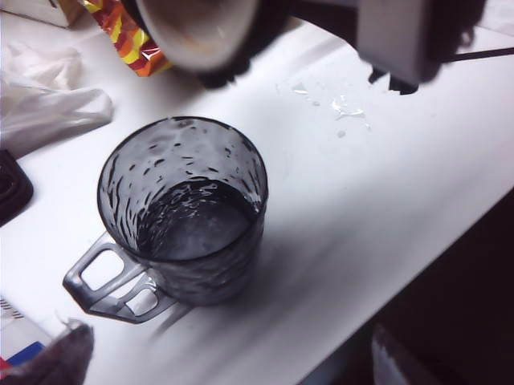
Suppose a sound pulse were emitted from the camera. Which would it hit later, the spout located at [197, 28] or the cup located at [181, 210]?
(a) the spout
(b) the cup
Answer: (b)
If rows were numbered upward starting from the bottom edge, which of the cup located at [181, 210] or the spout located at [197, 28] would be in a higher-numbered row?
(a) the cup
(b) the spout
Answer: (b)
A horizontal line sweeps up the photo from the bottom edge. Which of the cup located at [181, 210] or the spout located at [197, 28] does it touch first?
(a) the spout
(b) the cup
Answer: (b)
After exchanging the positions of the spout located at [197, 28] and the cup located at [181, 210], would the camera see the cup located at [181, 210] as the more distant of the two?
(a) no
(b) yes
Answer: (a)
